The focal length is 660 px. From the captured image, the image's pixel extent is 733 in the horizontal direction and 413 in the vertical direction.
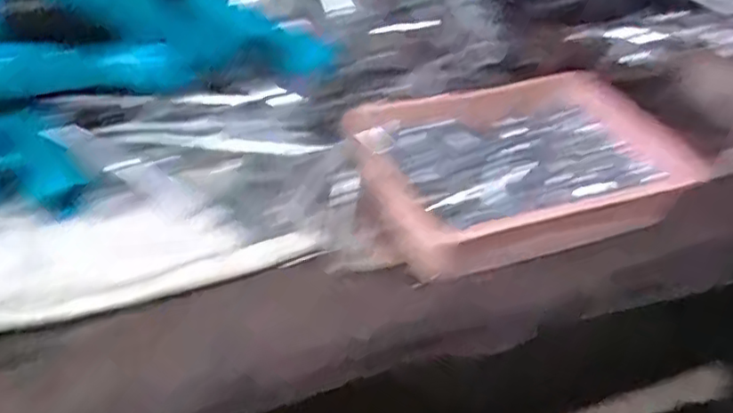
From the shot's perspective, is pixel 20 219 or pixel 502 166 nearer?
pixel 20 219

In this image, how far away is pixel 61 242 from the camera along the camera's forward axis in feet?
1.315

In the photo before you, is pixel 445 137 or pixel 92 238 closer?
pixel 92 238

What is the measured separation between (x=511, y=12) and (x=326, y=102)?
252 mm

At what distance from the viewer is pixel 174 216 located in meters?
0.419

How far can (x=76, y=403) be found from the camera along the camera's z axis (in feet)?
1.142

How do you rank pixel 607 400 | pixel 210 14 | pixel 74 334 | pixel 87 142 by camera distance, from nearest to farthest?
pixel 74 334 → pixel 87 142 → pixel 210 14 → pixel 607 400

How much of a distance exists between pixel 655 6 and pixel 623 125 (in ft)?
0.714

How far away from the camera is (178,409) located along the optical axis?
36.0cm

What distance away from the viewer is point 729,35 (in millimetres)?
640

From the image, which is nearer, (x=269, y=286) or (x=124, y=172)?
(x=269, y=286)

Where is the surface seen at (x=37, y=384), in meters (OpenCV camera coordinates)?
(-0.170, 0.092, 0.342)

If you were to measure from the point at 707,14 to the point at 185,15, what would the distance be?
0.539 metres

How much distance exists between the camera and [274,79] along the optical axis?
0.489 metres

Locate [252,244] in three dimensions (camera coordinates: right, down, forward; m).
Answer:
(-0.070, 0.023, 0.403)

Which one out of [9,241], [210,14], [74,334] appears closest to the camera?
[74,334]

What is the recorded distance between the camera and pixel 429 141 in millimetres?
451

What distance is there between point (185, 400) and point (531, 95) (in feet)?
1.084

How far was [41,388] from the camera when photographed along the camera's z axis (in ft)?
1.126

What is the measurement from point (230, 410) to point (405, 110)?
0.229m

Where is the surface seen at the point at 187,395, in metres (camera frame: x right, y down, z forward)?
(-0.098, 0.104, 0.362)

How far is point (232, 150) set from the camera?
44.7cm

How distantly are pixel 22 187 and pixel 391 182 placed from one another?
227 mm
